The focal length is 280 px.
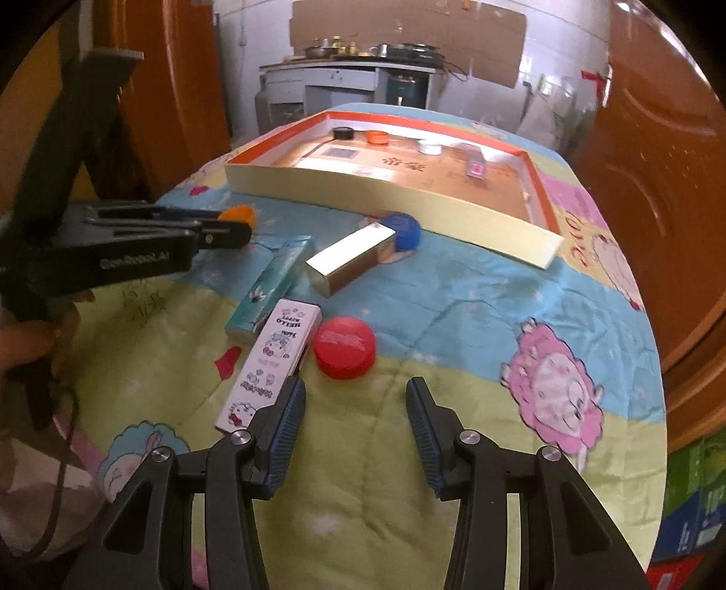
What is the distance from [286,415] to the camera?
3.60 inches

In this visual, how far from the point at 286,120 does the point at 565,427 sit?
90.01 inches

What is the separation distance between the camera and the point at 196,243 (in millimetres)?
114

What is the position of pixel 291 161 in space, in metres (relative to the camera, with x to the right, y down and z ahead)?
(-0.076, -0.169, 0.281)

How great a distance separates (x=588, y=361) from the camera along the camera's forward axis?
0.439ft

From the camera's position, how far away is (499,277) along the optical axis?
0.574 ft

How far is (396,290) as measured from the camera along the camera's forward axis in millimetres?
165

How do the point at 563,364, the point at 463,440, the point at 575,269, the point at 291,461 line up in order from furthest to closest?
the point at 575,269, the point at 563,364, the point at 291,461, the point at 463,440

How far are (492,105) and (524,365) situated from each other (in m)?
2.104

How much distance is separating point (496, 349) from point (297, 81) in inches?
79.91

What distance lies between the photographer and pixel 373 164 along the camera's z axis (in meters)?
0.273

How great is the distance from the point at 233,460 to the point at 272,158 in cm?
31.3

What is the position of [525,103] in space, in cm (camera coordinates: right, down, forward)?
(115.6, -143.3, 127.2)

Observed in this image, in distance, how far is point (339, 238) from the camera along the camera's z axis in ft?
0.642

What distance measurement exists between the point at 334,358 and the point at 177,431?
90 mm

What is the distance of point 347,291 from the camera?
16.4 centimetres

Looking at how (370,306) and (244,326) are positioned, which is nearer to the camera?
(244,326)

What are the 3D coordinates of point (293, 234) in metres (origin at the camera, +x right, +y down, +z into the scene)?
(-0.048, -0.056, 0.199)

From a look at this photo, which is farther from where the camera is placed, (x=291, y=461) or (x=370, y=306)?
(x=370, y=306)

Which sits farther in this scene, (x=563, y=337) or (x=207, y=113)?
(x=207, y=113)

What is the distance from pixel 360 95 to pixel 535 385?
2.133m

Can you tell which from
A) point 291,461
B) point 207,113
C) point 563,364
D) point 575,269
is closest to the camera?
point 291,461

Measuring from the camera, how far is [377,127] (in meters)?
0.345
